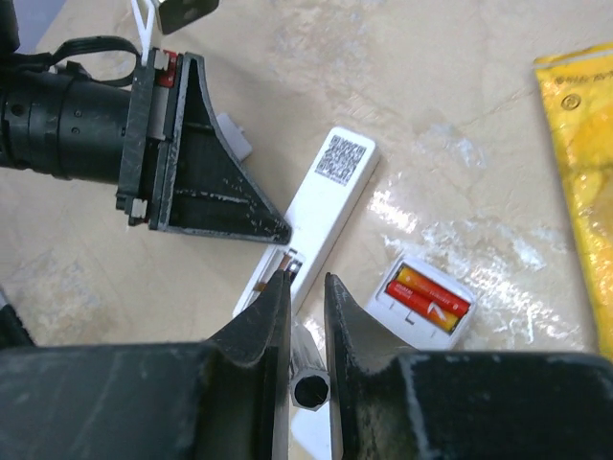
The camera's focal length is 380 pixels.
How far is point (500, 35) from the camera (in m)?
0.25
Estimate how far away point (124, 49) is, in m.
0.20
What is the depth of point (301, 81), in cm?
29.7
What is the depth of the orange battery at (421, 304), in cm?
21.2
